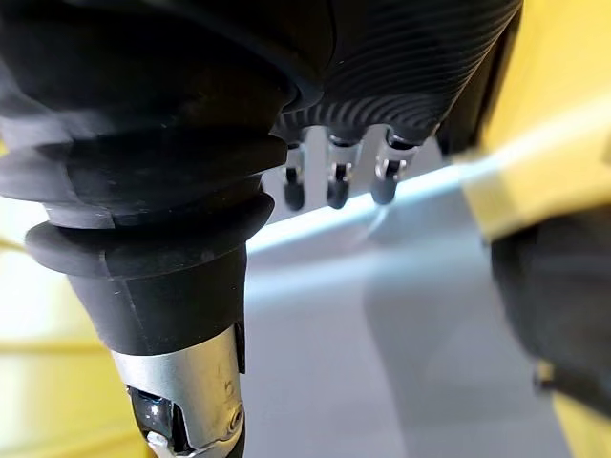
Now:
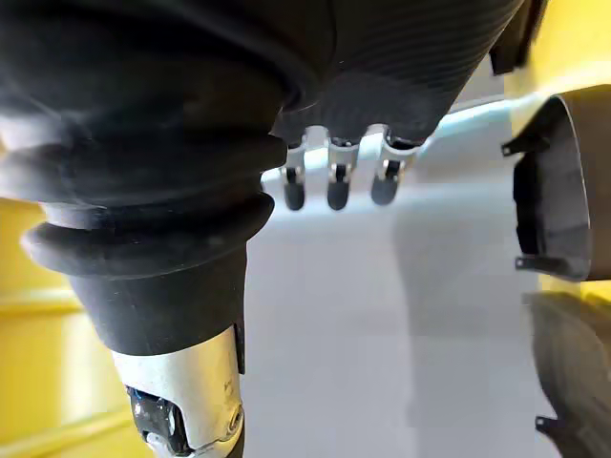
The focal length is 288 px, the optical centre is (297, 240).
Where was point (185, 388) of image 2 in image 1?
moved
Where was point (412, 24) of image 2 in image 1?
on the gripper
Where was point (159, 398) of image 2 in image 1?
moved
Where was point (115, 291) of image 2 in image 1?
on the gripper
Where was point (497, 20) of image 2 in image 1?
on the gripper
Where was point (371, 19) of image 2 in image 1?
on the gripper
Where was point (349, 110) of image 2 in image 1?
on the gripper
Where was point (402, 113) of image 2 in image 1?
on the gripper
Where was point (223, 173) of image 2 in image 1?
on the gripper
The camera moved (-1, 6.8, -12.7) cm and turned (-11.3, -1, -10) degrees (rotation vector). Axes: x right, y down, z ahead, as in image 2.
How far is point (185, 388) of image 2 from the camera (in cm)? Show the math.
In image 1: it moved, so can't triangulate
Depth ≈ 9.7 cm
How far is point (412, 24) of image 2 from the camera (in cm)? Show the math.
In image 1: it moves with the camera, so can't triangulate
Depth ≈ 6.7 cm
